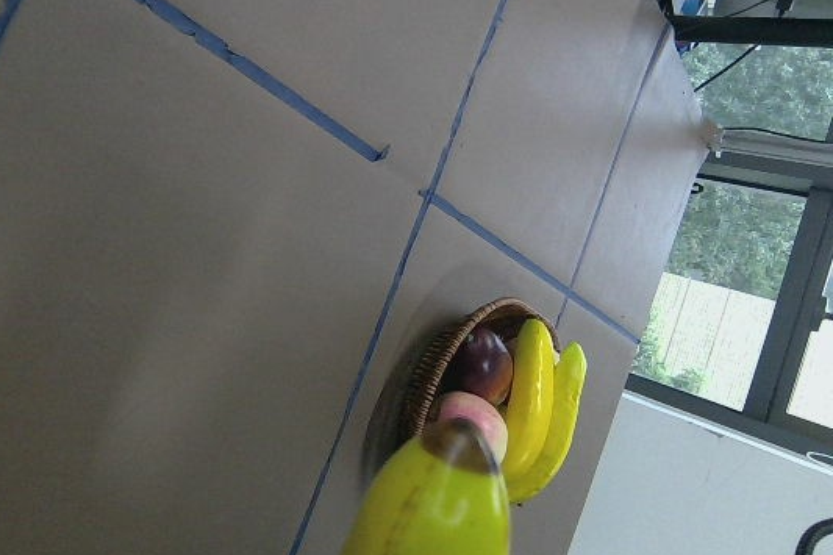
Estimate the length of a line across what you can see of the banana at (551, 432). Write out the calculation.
True size: about 15.9 cm
Edges: (521, 503), (584, 356)
Size in the image = sqrt((584 - 521)^2 + (503 - 356)^2) = 160 px
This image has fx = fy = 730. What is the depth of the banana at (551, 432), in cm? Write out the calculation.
Depth = focal length * true size / size in the image = 730 * 15.9 / 160 = 72.5 cm
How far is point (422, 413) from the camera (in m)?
0.640
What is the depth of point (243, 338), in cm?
50.5
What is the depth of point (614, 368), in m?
1.187
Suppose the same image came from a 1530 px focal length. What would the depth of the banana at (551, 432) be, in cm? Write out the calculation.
Depth = focal length * true size / size in the image = 1530 * 15.9 / 160 = 152.0 cm
